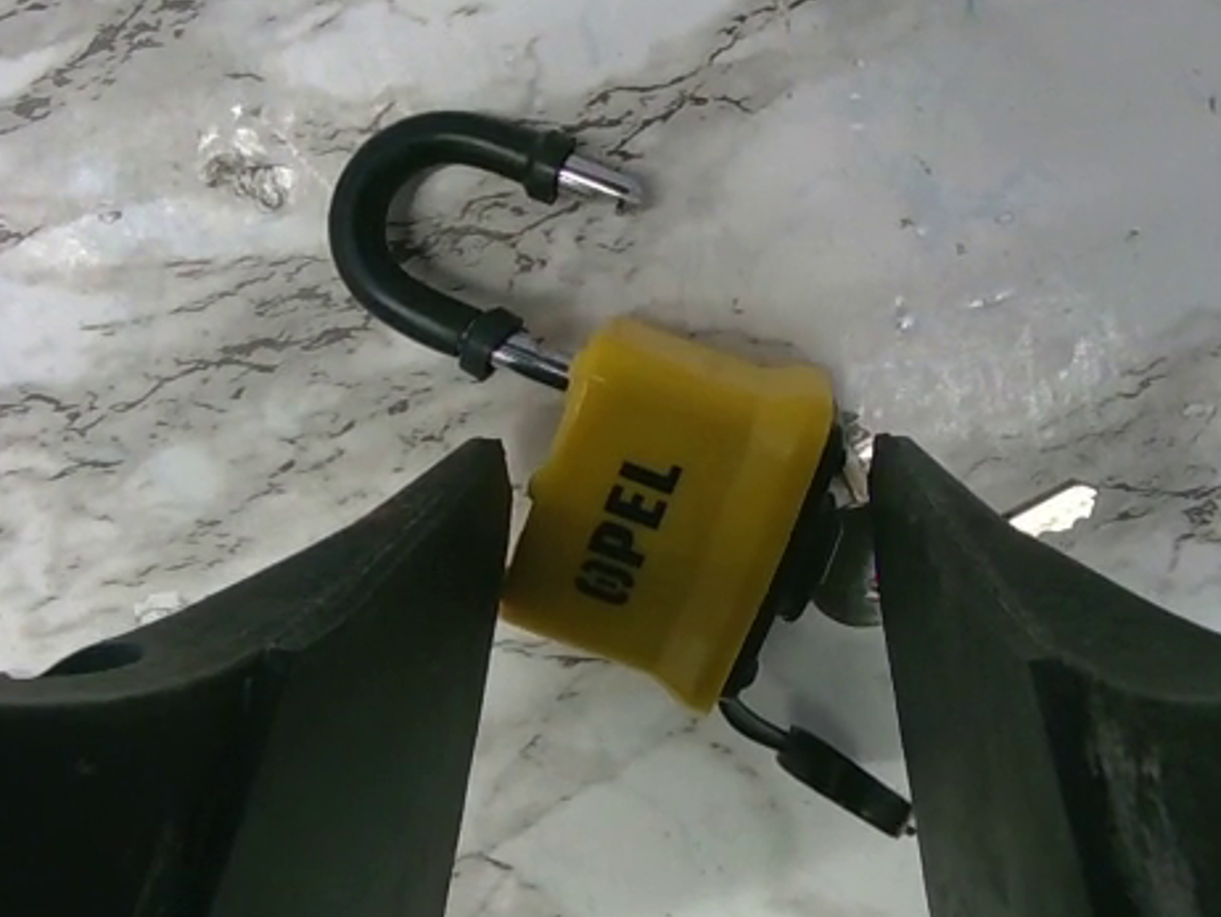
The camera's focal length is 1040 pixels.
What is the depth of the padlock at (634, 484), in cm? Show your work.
Physical span ≈ 4.6 cm
Endpoints: (519, 540), (831, 390)
Apparent span = sqrt((831 - 519)^2 + (540 - 390)^2) = 346 px
Distance = focal length * physical span / apparent span = 1040 * 4.6 / 346 = 13.8 cm
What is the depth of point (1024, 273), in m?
0.17
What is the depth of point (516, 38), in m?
0.15
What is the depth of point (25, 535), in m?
0.16
